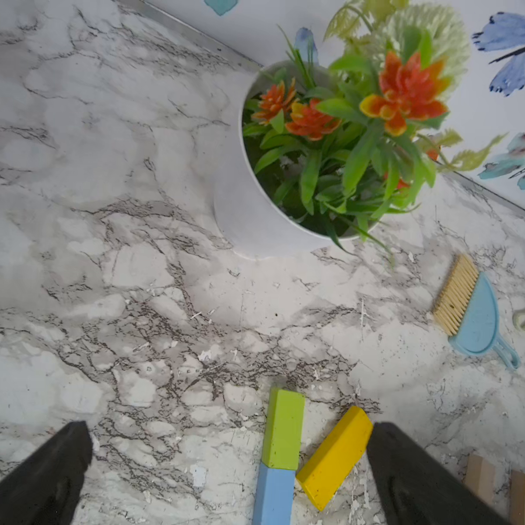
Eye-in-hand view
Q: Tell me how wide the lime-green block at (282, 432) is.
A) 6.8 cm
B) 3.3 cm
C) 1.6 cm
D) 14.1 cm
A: B
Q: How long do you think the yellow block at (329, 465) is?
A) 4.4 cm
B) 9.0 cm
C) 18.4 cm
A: B
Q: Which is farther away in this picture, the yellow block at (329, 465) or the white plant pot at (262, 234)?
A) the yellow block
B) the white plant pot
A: A
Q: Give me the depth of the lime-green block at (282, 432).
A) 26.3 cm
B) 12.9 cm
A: A
